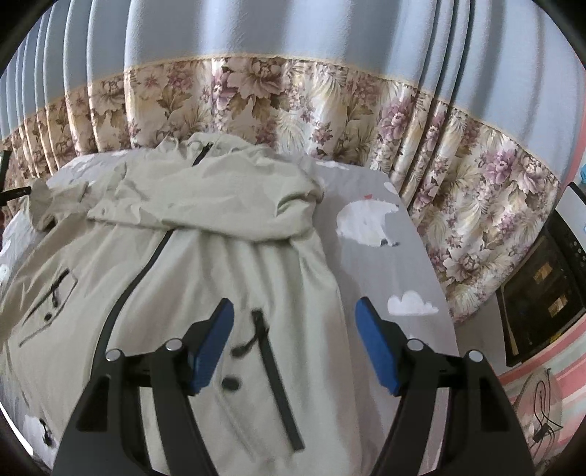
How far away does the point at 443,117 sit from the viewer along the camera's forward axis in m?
0.41

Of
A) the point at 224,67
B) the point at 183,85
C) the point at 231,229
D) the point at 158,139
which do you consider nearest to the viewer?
the point at 231,229

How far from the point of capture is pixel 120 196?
29.5 centimetres

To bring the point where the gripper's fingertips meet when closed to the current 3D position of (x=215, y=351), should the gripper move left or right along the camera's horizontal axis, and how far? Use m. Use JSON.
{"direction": "left", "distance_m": 0.034}

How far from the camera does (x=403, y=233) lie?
0.35 m

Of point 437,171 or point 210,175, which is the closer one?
point 210,175

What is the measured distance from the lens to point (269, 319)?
21.4cm

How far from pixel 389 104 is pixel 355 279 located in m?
0.43

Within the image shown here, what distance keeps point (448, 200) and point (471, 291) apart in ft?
1.19

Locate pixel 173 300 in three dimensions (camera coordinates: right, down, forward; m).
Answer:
(-0.119, 0.060, 0.195)

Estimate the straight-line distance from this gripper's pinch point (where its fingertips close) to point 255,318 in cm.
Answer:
9.9

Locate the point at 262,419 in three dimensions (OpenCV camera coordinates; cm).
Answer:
(-2.6, 15.1, 14.3)

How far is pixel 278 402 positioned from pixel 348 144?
0.65 metres

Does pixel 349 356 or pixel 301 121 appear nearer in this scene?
pixel 349 356

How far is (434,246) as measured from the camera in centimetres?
66.0

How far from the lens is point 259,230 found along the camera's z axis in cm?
25.5

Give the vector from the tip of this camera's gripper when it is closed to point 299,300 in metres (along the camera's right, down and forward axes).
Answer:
(0.005, 0.029, 0.107)

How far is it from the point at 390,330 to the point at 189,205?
0.27 m

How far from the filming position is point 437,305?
249 millimetres

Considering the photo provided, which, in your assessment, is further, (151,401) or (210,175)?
(210,175)

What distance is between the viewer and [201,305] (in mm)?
202

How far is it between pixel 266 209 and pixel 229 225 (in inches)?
2.07

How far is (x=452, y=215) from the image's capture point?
0.58 m

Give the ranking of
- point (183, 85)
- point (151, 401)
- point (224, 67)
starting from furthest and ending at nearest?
1. point (183, 85)
2. point (224, 67)
3. point (151, 401)

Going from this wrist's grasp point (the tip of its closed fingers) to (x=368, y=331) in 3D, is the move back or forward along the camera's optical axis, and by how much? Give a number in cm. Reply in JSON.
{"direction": "back", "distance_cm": 3.5}

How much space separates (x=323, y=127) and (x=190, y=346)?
1.732 feet

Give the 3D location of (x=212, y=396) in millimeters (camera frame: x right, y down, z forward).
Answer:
(-68, 133, 147)
